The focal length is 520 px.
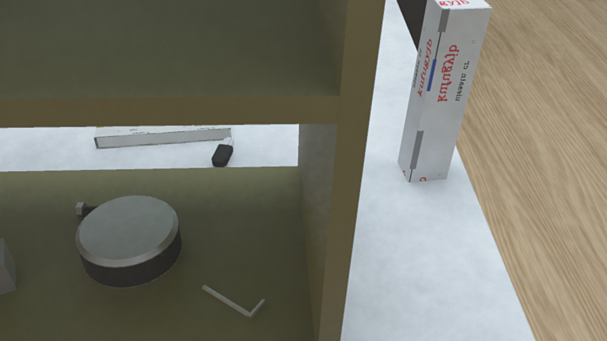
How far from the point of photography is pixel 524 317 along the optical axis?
0.442 meters

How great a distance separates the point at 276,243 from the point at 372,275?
9.3 cm

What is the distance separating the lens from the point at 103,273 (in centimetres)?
41.9

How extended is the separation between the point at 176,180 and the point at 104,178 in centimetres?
7.5

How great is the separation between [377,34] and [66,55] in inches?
6.24

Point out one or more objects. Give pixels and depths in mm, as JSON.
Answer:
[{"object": "hex key", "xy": [234, 304], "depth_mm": 420}, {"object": "box", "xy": [441, 86], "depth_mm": 502}, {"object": "plug", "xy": [223, 153], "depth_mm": 589}, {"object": "can", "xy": [129, 241], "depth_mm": 427}]

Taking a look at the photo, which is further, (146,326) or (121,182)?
(121,182)

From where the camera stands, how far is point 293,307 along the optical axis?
424 mm

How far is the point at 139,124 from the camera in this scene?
244 millimetres

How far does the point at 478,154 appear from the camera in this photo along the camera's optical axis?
177.4 cm

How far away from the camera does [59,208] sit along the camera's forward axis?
19.92 inches

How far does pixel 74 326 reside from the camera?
1.324 feet

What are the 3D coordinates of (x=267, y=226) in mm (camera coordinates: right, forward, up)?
(-35, 495, -54)

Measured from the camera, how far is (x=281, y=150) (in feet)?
2.021

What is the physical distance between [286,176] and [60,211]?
0.226 metres

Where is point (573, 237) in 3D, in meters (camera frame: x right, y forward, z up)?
(0.772, 1.479, -0.191)

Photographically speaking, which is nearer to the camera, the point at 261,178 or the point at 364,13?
the point at 364,13

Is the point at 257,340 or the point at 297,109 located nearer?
the point at 297,109
